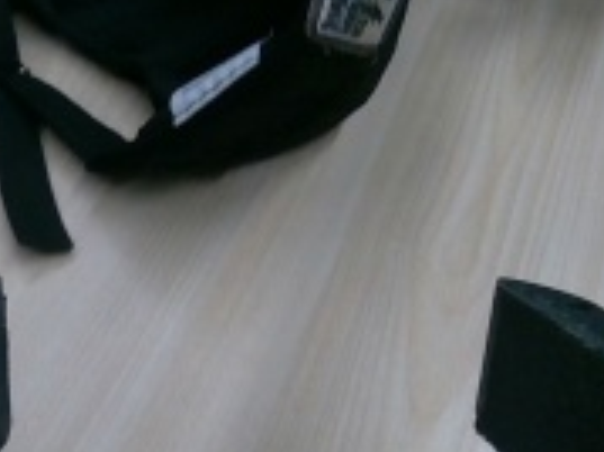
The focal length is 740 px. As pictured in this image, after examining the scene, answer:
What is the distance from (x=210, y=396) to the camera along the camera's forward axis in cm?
19.0

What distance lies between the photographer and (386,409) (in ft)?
0.646

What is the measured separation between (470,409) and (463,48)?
16.0 centimetres

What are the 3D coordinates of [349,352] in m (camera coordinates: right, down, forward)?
(0.012, 0.035, 0.207)

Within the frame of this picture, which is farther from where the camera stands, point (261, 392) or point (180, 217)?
point (180, 217)

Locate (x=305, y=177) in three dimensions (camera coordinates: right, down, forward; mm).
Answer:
(0, -16, 248)

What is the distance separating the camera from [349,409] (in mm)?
195

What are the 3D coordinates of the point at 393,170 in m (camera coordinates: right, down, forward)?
(0.029, -0.018, 0.257)

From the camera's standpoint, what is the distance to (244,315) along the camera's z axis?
0.684 feet

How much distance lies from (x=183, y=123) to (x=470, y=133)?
0.397 ft

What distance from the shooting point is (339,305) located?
0.217 metres

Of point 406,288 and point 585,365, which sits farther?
point 406,288

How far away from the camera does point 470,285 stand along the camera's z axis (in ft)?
0.755

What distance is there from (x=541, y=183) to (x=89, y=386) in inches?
6.52

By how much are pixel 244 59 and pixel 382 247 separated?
0.260ft

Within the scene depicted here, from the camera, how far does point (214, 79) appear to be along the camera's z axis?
0.190m

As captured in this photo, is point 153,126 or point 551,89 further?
point 551,89

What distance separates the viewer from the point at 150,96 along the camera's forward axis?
0.261 meters

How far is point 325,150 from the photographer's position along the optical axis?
10.14 inches

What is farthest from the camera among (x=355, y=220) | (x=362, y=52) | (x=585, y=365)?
(x=355, y=220)

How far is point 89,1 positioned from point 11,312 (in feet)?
0.482

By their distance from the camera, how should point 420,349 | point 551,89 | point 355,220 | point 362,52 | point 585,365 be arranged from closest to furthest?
point 585,365, point 362,52, point 420,349, point 355,220, point 551,89

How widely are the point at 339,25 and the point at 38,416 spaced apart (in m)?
0.120
